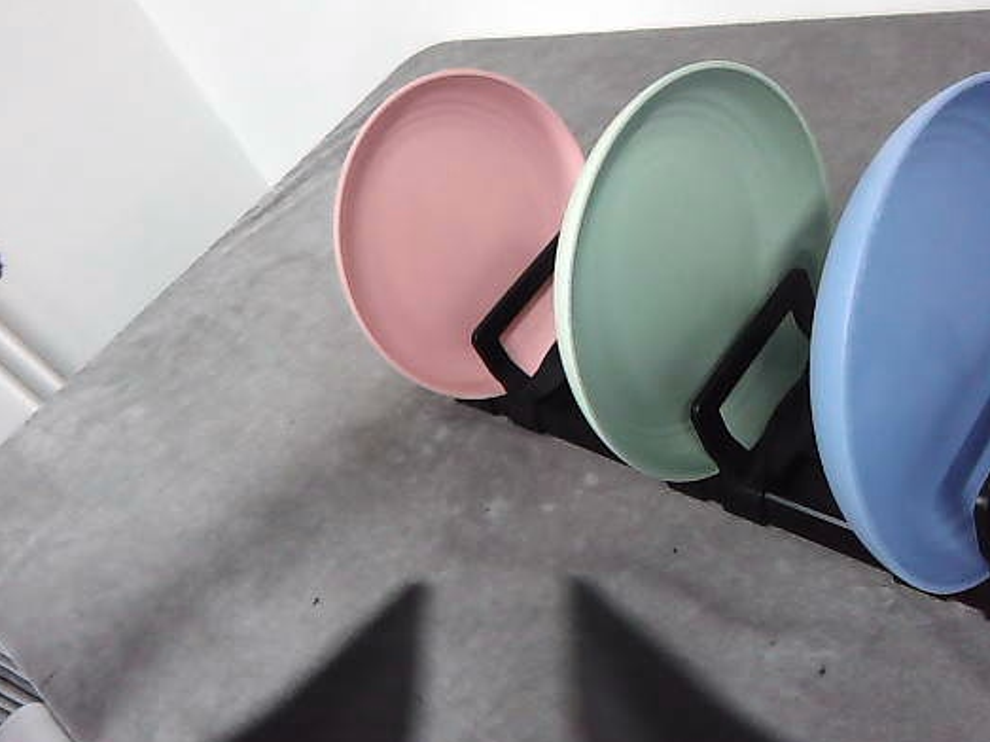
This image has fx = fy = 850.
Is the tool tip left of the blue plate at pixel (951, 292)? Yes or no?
yes

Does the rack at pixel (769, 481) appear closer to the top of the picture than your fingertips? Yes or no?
yes

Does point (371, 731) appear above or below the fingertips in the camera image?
below

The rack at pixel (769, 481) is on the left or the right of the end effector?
right

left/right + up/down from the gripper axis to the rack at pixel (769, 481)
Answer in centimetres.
right by 14.0 cm and down by 12.3 cm

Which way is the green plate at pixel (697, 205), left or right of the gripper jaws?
right

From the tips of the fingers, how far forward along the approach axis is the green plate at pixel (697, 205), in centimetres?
32.2 cm

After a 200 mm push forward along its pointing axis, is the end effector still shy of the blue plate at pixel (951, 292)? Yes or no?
yes

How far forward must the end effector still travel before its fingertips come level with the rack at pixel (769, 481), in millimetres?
285 mm

